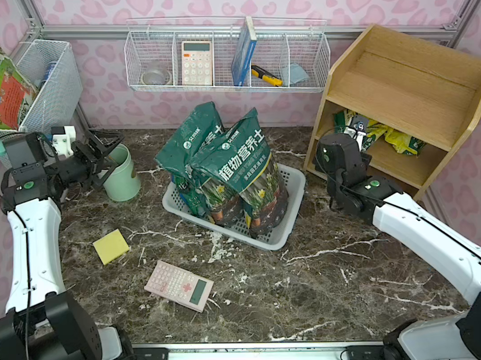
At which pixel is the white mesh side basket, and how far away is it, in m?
(57, 75), 0.890 m
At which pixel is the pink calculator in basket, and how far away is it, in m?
(197, 68), 0.965 m
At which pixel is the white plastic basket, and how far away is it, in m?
(294, 178), 0.983 m
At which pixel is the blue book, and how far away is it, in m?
(244, 48), 0.890 m
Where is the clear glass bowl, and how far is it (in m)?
(150, 77), 0.984 m
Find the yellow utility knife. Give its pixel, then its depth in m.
(270, 77), 0.982 m
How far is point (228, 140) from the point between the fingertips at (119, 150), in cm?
26.3
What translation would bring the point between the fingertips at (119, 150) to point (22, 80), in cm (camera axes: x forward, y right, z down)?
5.1, -25.3, -17.1
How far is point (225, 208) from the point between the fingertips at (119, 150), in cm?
31.2
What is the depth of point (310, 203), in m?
1.021
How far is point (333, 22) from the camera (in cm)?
97.6
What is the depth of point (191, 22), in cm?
97.1
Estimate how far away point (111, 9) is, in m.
0.937
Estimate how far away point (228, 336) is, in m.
0.791
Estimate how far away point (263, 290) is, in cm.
86.0
